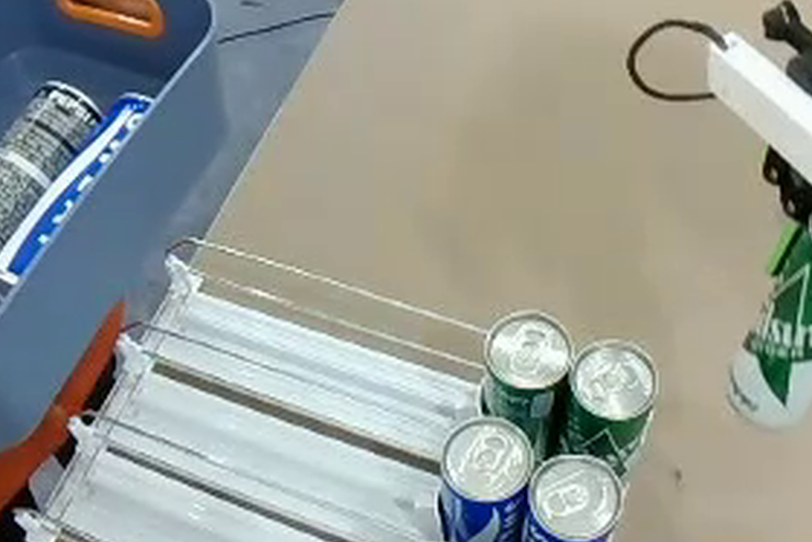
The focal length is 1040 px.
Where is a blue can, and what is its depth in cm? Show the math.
Position in the image: (485, 462)
Edges: (441, 485), (527, 496)
Span in pixels = √((527 - 441)² + (496 - 485)²) = 87 px
Actual span ≈ 4.8 cm
Depth = focal length · actual span / span in pixels = 1040 · 4.8 / 87 = 57.4 cm
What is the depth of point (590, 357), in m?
0.601
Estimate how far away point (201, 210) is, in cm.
201.5
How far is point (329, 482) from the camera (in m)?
0.716
